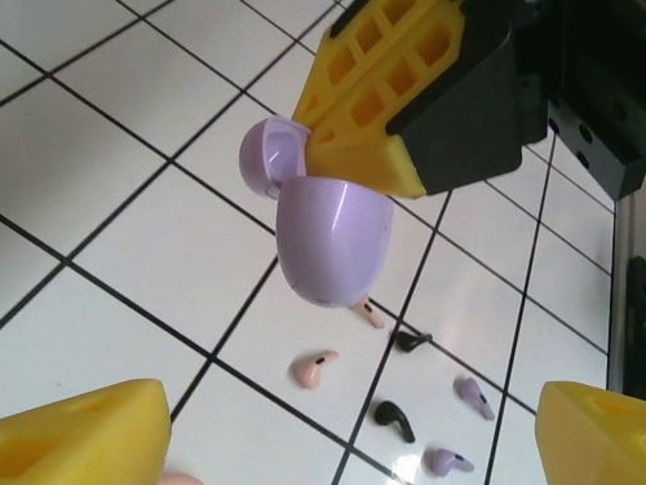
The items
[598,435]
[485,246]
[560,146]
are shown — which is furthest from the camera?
[560,146]

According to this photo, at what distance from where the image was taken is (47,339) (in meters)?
0.276

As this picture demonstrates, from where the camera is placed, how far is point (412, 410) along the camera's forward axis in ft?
1.138

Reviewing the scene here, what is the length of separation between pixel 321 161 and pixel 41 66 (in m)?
0.297

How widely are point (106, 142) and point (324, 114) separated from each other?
0.806 ft

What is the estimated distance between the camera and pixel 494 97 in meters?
0.129

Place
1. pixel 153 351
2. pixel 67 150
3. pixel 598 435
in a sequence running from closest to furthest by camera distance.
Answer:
pixel 598 435
pixel 153 351
pixel 67 150

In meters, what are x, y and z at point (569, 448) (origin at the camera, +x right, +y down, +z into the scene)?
(0.039, 0.032, 0.080)

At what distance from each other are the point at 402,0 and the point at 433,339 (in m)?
0.286

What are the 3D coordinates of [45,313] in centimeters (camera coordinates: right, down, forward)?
(-14.9, 3.8, 28.2)

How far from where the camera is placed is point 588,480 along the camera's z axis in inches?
2.91

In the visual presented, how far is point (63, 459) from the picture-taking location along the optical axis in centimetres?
6.6

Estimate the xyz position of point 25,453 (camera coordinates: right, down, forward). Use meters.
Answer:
(-0.040, 0.028, 0.071)

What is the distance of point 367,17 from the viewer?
0.145 meters

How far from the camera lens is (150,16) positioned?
0.417 meters

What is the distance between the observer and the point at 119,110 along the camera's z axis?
1.185 feet

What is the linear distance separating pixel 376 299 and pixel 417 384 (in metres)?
0.066

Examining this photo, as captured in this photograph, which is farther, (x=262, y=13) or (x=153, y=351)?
(x=262, y=13)

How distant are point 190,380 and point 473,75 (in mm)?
240

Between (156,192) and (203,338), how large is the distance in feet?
0.341

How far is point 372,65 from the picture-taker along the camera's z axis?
0.141 metres

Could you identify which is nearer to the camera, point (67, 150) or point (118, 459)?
point (118, 459)

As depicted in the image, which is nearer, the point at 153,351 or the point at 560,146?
the point at 153,351
